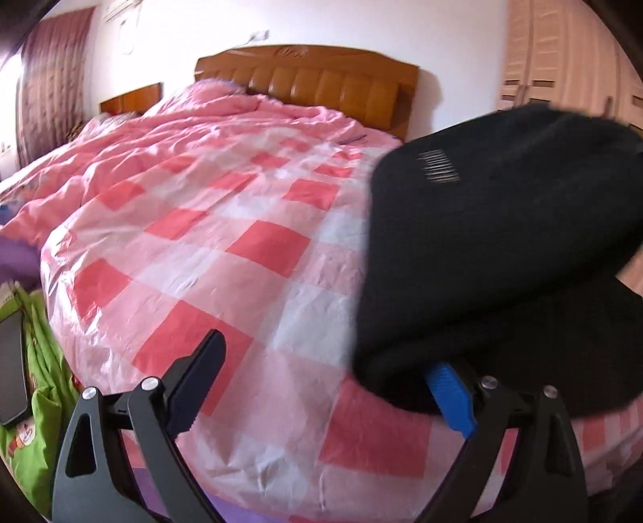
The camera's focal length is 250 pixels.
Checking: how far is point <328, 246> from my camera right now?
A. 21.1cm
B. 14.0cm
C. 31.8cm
A
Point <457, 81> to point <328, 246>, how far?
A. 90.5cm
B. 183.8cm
B
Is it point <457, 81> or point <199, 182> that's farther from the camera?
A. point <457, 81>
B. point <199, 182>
A
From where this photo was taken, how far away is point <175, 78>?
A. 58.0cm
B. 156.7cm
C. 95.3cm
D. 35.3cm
B
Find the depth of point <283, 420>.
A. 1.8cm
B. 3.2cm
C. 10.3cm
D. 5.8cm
C
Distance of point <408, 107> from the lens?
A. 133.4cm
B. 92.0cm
A
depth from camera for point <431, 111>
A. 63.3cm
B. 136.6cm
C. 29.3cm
B
